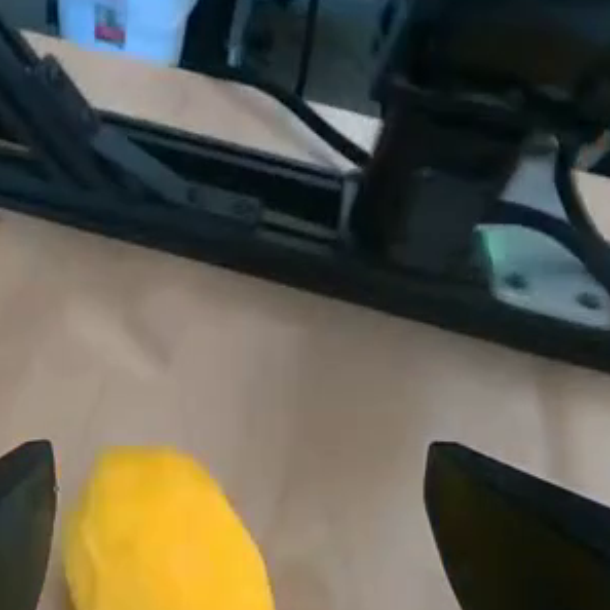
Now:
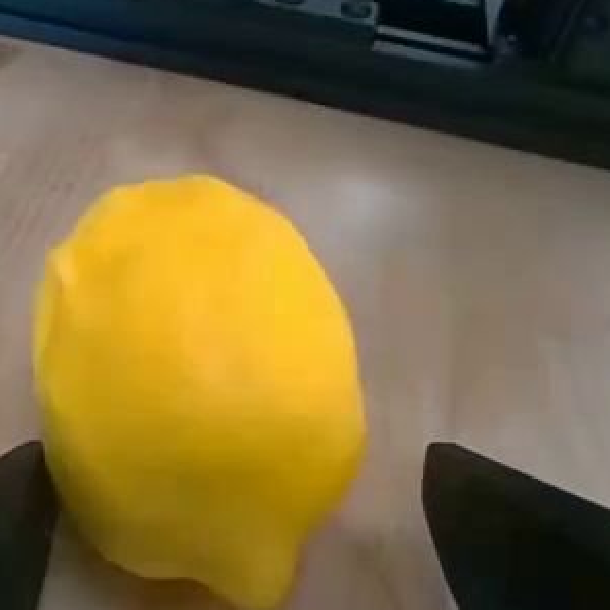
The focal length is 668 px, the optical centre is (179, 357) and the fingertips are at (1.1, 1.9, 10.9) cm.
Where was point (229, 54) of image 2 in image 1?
[155, 231]
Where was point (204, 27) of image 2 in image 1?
[137, 211]
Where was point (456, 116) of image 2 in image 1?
[316, 284]
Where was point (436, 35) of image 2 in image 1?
[304, 220]
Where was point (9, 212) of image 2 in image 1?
out of view
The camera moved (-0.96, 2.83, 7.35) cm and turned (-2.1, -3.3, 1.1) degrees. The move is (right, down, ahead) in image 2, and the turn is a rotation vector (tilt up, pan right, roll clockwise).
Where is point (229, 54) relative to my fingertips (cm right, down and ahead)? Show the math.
Same point in image 1: (155, 231)
Lens distortion: small
Corrected for the turn = (155, 231) rotated by (2.1, 3.3, -1.1) degrees = (191, 206)
Disparity in y = 206 − 54 = 152 px
Pixels from centre = 206 − 357 = -151 px
Depth = (focal length × move down − pixels from centre × move ahead) / disparity = (668 × 2.83 − (-151) × 7.35) / 152 = (1890.44 − (-1109.85)) / 152 = 3000.29 / 152 = 19.7 cm
Right of the camera = (x − centre x) × depth / focal length = (229 − 179) × 19.7 / 668 = 1.5 cm
Down from the camera = (y − centre y) × depth / focal length = (54 − 357) × 19.7 / 668 = -8.9 cm
Offset = (right, down, depth) − fingertips = (1.5, -8.9, 19.7) − (1.1, 1.9, 10.9) = (0.4, -10.8, 8.8) cm
Between the fingers? no
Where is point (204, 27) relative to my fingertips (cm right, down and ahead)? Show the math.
Same point in image 1: (137, 211)
Lens distortion: small
Corrected for the turn = (137, 211) rotated by (2.1, 3.3, -1.1) degrees = (172, 186)
Disparity in y = 186 − 27 = 159 px
Pixels from centre = 186 − 357 = -171 px
Depth = (focal length × move down − pixels from centre × move ahead) / disparity = (668 × 2.83 − (-171) × 7.35) / 159 = (1890.44 − (-1256.85)) / 159 = 3147.29 / 159 = 19.8 cm
Right of the camera = (x − centre x) × depth / focal length = (204 − 179) × 19.8 / 668 = 0.7 cm
Down from the camera = (y − centre y) × depth / focal length = (27 − 357) × 19.8 / 668 = -9.8 cm
Offset = (right, down, depth) − fingertips = (0.7, -9.8, 19.8) − (1.1, 1.9, 10.9) = (-0.4, -11.7, 8.9) cm
Between the fingers? no
